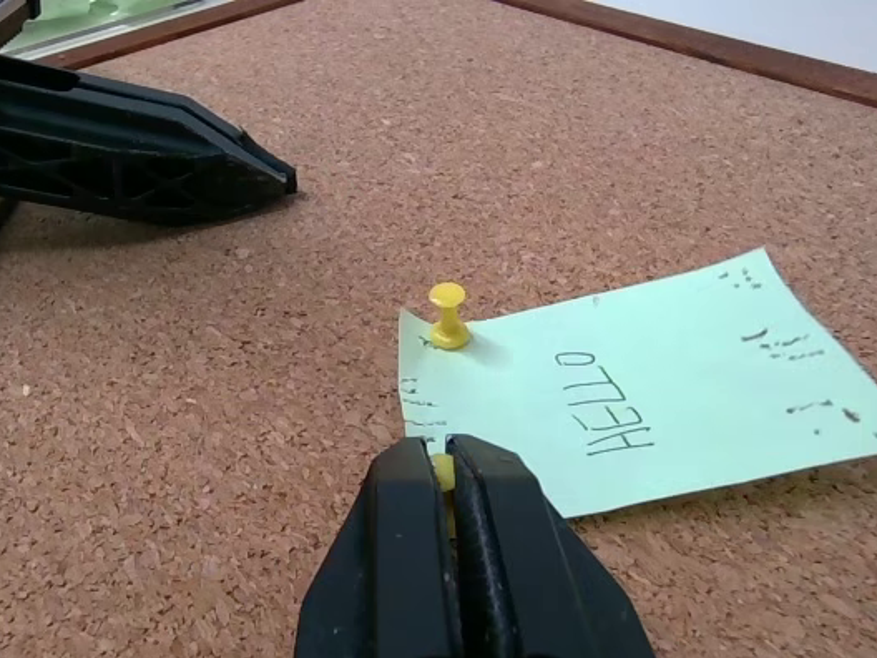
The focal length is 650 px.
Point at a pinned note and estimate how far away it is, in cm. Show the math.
Location: (696, 381)
Opposite edges: (405, 428), (845, 352)
Size in pixels = sqrt((845 - 405)**2 + (428 - 352)**2) = 447 px
Physical size ~ 7.5 cm
Depth = focal length * physical size / size in pixels = 650 * 7.5 / 447 = 10.9 cm
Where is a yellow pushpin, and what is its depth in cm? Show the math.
Location: (449, 294)
Opposite edges: (447, 283), (450, 349)
Size in pixels = sqrt((450 - 447)**2 + (349 - 283)**2) = 66 px
Physical size ~ 1.4 cm
Depth = focal length * physical size / size in pixels = 650 * 1.4 / 66 = 13.8 cm
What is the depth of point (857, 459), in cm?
10.8
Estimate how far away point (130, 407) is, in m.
0.128
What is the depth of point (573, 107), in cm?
20.6
